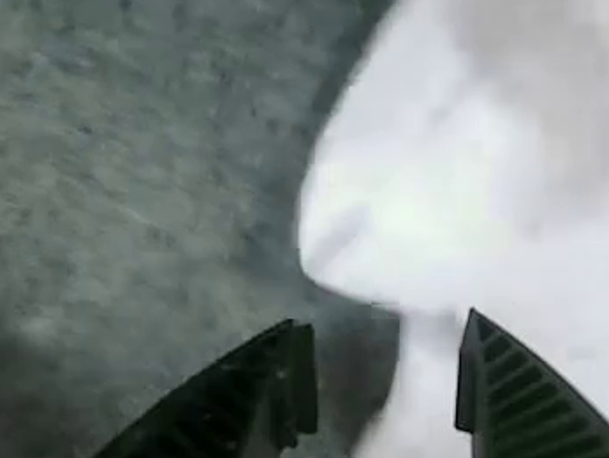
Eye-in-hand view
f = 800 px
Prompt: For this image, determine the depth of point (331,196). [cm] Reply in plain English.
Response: Point (331,196) appears at a camera distance of 14.2 cm.

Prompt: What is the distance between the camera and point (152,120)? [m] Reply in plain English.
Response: From the viewpoint of this photo, point (152,120) is 0.139 m away.

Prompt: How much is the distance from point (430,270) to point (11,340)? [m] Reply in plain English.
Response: The distance separating point (430,270) and point (11,340) is roughly 0.080 m.

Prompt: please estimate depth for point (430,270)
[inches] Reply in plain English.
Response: Relative to the camera, point (430,270) sits at a depth of 5.7 in.

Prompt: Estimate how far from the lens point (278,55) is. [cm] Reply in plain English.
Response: The depth of point (278,55) is 13.4 cm.

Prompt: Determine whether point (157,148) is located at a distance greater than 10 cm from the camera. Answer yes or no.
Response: yes

